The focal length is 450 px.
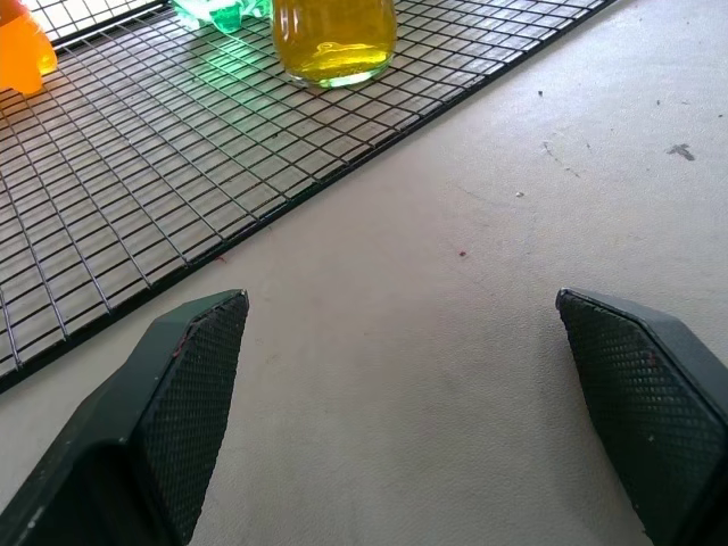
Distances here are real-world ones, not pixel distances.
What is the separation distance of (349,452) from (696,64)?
0.202 meters

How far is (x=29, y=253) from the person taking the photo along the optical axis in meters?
0.156

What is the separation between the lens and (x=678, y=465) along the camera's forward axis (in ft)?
0.204

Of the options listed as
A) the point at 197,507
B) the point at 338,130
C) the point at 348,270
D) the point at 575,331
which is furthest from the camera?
the point at 338,130

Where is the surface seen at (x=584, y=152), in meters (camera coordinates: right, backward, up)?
(0.074, -0.152, 0.040)

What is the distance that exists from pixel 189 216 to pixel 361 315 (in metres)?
0.078

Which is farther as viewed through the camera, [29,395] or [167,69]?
[167,69]

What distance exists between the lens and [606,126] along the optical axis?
0.160 m

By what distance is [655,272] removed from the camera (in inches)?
4.50

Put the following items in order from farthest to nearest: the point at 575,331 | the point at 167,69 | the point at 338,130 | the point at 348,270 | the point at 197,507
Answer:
the point at 167,69, the point at 338,130, the point at 348,270, the point at 575,331, the point at 197,507

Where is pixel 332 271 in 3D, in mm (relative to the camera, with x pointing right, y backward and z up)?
(-10, -134, 0)

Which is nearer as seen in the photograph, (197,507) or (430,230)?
(197,507)

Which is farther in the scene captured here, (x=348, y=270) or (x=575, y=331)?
(x=348, y=270)

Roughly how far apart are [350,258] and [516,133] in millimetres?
82

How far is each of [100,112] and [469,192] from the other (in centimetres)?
20.3

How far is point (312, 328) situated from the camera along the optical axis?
12.1 cm

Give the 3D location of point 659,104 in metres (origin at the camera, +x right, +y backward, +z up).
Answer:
(0.109, -0.165, 0.062)

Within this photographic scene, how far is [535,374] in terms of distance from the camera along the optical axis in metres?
0.102

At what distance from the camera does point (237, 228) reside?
15.0cm

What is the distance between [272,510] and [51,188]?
0.169 m

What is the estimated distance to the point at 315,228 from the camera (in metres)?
0.149

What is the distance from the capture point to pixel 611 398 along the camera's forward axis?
0.258ft

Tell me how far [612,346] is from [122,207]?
16.6cm
